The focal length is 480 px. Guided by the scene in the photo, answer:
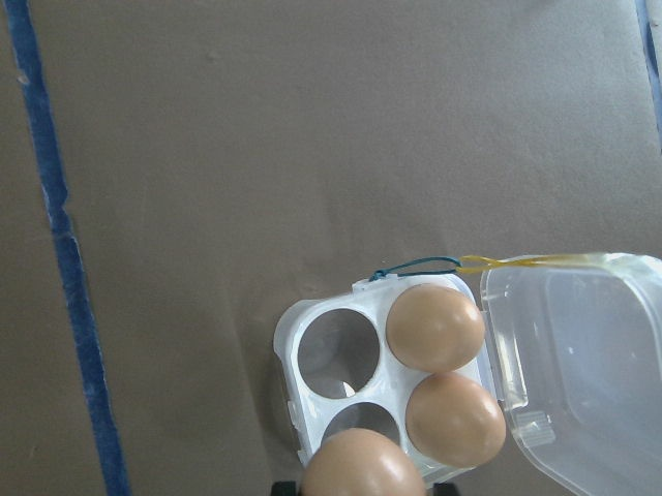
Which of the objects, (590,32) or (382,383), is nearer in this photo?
(382,383)

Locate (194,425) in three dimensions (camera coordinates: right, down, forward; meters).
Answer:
(-0.066, 0.085, 0.234)

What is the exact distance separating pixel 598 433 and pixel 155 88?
0.891 ft

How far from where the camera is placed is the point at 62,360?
8.48 inches

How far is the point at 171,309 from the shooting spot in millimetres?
232

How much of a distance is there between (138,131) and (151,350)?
0.105m

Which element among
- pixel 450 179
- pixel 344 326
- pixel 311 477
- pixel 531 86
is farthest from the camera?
pixel 531 86

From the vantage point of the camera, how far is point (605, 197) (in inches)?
13.14

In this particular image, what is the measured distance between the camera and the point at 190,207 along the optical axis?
0.776 feet

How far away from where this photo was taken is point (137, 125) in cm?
22.9

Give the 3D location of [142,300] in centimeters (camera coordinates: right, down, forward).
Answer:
(-8.9, 2.3, 22.8)

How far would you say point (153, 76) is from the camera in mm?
233

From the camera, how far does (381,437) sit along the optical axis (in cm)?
16.2

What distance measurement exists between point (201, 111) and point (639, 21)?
1.076 ft

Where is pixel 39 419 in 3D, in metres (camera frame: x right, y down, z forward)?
(-0.129, 0.074, 0.211)

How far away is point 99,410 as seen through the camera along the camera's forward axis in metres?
0.220

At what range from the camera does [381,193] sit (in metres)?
0.273

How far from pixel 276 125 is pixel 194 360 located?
0.127 metres

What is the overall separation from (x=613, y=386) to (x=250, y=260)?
7.34 inches

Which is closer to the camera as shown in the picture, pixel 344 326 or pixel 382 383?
pixel 382 383

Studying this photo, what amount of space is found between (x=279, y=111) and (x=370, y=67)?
0.061 meters

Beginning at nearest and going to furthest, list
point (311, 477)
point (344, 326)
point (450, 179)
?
point (311, 477) → point (344, 326) → point (450, 179)
